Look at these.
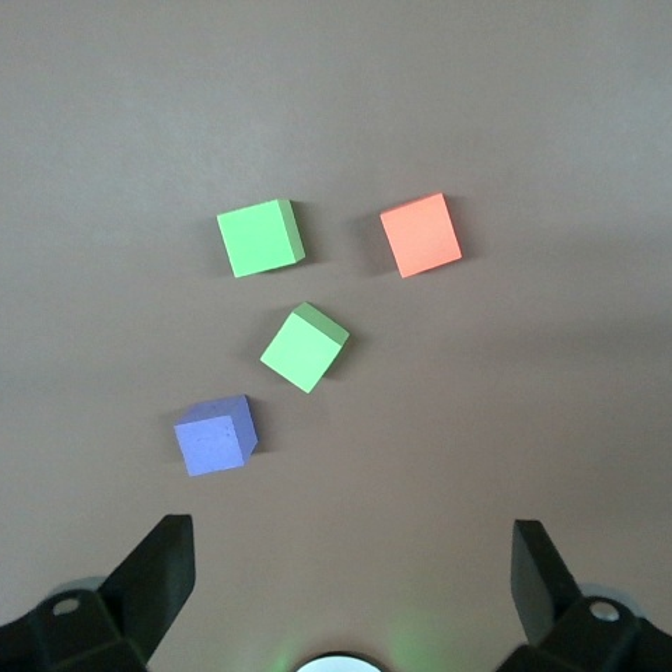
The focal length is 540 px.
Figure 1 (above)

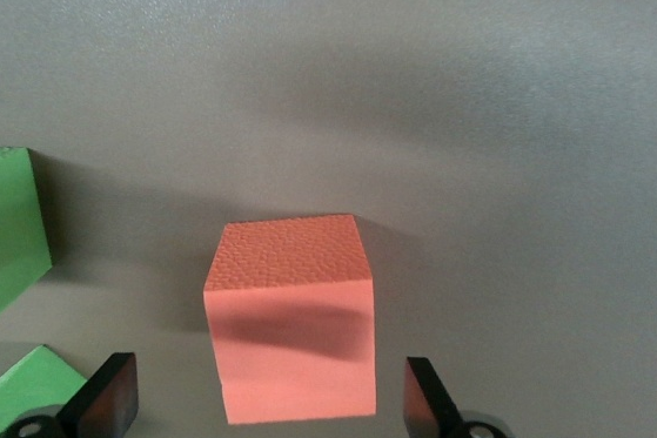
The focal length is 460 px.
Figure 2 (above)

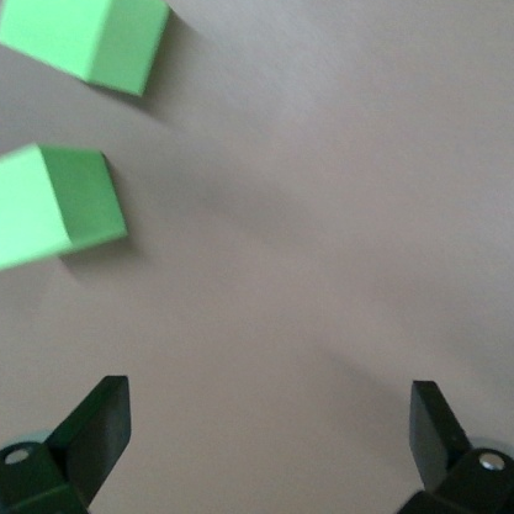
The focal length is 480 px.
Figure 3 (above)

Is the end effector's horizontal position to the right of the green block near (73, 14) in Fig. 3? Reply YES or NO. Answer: YES.
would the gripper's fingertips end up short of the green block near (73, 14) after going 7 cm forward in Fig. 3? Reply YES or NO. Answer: YES.
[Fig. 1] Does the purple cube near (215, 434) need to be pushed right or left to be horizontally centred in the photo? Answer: Right.
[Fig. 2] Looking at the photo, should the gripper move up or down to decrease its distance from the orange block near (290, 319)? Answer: Up.
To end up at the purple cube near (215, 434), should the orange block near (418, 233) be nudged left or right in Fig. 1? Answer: Left.
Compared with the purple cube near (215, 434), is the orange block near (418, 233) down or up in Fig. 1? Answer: Up.
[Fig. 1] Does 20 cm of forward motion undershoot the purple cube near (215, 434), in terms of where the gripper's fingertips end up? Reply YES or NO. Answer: YES.
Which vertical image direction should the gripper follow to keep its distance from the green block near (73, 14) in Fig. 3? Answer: Down.
